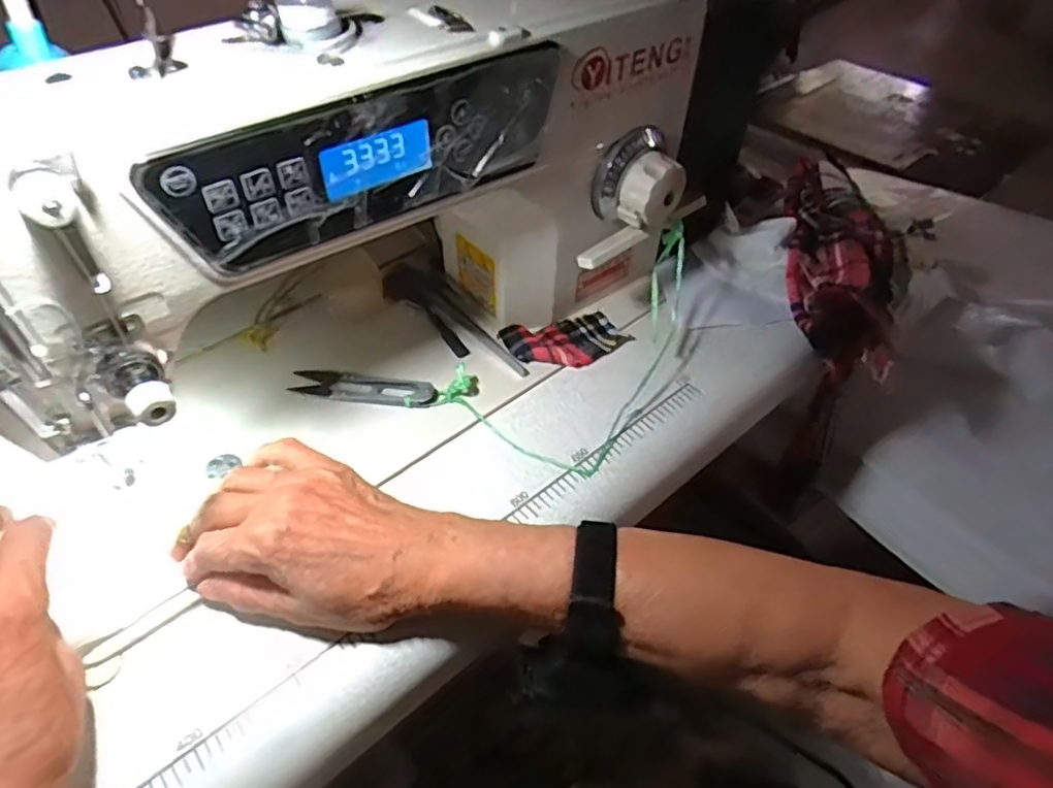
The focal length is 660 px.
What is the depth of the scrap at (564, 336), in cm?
47.8
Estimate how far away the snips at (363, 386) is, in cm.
44.6
